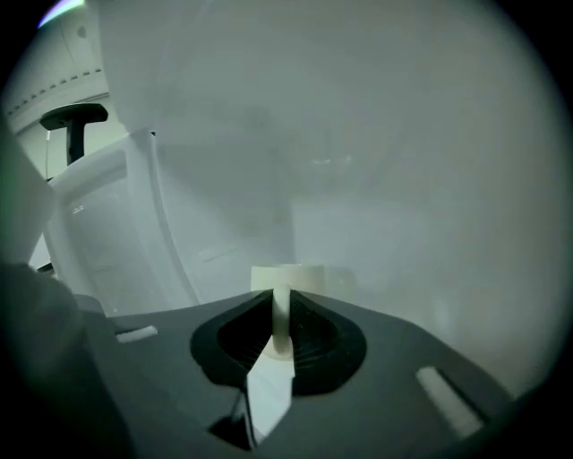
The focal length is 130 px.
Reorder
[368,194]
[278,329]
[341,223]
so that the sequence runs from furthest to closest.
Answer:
[341,223], [368,194], [278,329]

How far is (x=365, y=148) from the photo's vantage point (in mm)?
119

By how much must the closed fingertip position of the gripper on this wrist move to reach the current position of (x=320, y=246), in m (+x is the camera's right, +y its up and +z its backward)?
(0.053, 0.026, -0.062)

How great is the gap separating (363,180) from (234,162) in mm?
157

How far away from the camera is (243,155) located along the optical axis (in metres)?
0.16

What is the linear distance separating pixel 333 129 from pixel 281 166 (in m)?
0.07

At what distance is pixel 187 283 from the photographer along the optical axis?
0.17 m

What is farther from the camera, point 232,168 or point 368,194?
point 232,168

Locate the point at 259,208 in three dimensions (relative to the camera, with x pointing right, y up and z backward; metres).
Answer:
(-0.033, 0.023, -0.175)

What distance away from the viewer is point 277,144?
154mm

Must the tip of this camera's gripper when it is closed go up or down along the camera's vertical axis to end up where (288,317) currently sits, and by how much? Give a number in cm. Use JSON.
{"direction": "down", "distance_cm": 2.5}

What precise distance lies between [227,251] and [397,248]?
209 millimetres

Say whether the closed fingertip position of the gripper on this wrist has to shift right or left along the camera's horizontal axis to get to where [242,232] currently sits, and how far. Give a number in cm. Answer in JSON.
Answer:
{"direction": "left", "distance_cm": 4.7}

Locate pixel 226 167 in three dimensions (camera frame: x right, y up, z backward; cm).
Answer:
(-7.3, 7.4, -15.6)

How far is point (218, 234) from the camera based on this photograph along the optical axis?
0.17 metres

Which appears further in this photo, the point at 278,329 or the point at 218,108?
the point at 218,108

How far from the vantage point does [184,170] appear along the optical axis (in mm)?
150

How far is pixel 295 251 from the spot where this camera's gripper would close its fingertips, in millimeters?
77

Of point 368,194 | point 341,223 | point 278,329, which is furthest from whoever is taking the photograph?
point 341,223

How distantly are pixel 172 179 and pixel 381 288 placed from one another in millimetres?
308

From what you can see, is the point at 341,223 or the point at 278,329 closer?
the point at 278,329

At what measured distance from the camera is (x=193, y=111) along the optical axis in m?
0.13

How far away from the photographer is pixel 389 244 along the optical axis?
0.13m

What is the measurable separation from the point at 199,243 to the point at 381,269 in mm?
236

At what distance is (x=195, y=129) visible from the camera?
140 millimetres

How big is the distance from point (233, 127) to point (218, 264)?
18.2 cm

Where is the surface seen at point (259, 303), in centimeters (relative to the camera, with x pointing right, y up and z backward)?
(-1.7, -5.4, -8.6)
